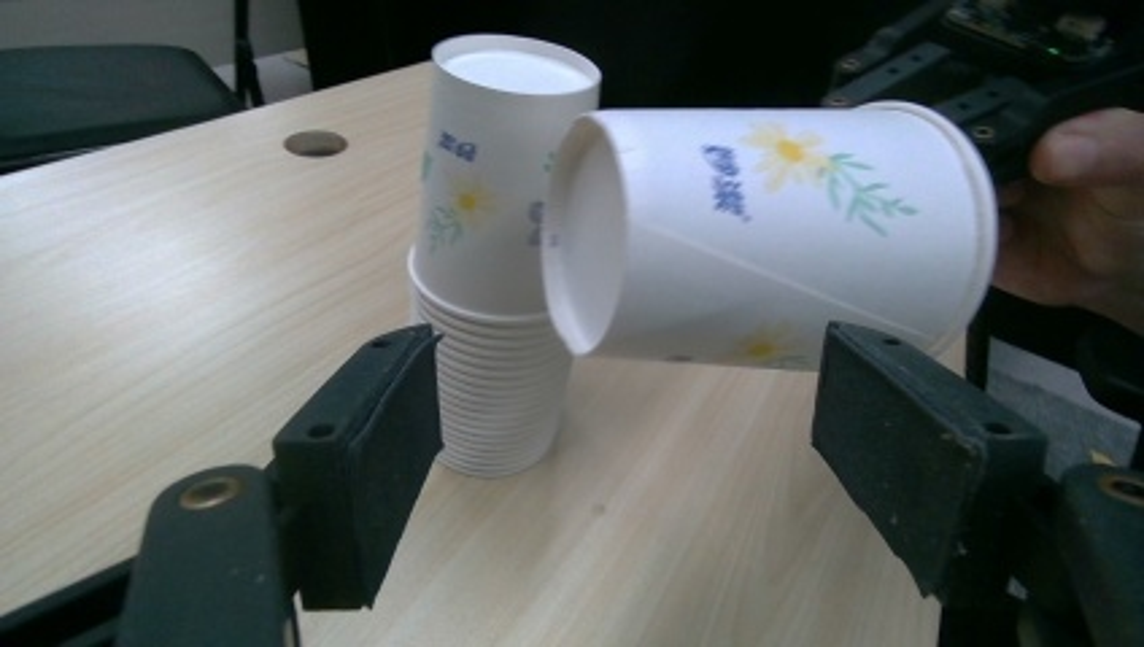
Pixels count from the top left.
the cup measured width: 59mm
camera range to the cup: 119mm
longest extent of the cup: 105mm
